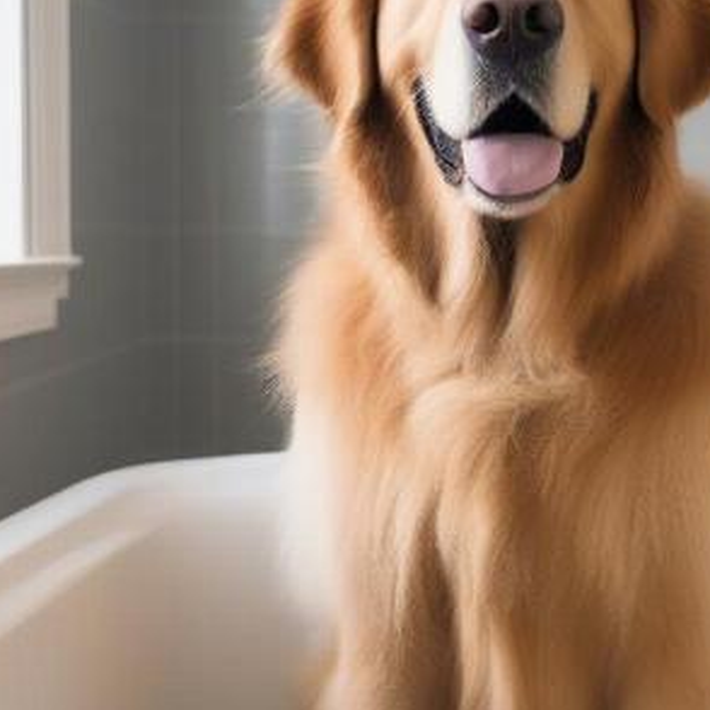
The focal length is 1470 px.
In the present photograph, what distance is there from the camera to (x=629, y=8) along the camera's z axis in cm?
114

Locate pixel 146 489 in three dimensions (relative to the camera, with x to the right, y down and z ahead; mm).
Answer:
(-236, 153, 1708)

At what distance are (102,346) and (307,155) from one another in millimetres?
537

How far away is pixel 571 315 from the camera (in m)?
1.10

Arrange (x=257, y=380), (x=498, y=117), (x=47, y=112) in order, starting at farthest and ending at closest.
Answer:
1. (x=257, y=380)
2. (x=47, y=112)
3. (x=498, y=117)

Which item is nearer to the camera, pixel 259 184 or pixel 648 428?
pixel 648 428

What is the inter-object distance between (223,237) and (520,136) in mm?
1648

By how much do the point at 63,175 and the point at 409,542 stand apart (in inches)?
46.1

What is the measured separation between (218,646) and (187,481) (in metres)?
0.20

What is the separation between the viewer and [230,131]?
2634mm

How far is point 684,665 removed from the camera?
104 cm

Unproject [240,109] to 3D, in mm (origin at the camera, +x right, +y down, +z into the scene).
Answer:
(-198, -428, 2605)

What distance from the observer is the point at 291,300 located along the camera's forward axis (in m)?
1.27

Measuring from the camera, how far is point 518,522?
3.45 ft

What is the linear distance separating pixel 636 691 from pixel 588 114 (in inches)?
16.7

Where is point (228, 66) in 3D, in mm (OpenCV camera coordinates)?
(-220, -506, 2620)

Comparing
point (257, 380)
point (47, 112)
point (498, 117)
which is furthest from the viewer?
point (257, 380)

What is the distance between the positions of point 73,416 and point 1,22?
1.91 feet

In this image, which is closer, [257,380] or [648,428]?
[648,428]

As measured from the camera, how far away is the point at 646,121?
1.13 meters

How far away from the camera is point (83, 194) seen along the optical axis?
2.27m

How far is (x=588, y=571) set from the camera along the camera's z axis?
3.41 ft
